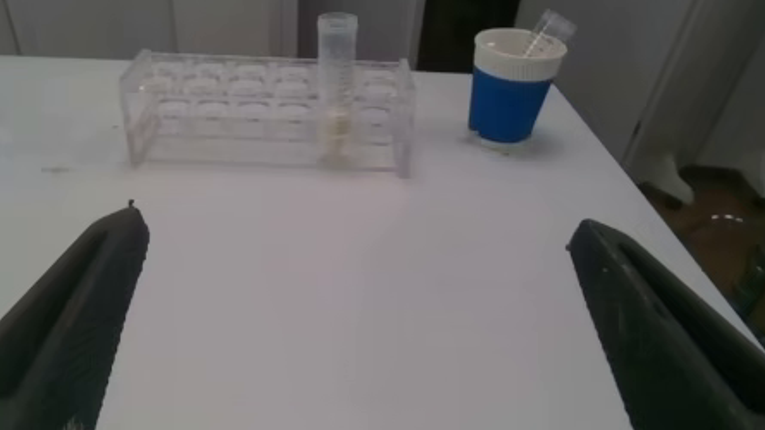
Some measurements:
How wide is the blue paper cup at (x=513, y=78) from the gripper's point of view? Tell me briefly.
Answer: About 62 mm, judging by the image.
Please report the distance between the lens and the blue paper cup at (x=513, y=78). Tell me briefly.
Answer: Approximately 473 mm.
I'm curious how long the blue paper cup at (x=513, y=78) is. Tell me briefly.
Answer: Roughly 101 mm at its longest.
